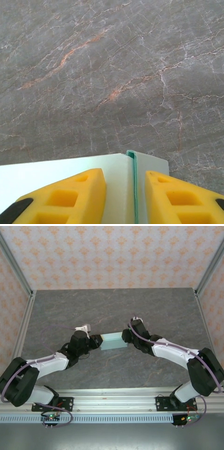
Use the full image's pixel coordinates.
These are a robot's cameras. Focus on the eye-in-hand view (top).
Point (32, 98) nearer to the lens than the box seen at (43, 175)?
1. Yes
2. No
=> 2
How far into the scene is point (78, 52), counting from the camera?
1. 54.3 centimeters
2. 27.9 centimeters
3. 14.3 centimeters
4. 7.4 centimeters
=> 2
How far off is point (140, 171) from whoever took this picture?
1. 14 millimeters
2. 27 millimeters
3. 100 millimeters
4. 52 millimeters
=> 3
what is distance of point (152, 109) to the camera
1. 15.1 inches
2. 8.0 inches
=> 2
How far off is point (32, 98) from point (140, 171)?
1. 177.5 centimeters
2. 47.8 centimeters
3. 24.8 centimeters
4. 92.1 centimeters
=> 3
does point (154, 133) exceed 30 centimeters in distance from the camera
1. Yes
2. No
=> 2
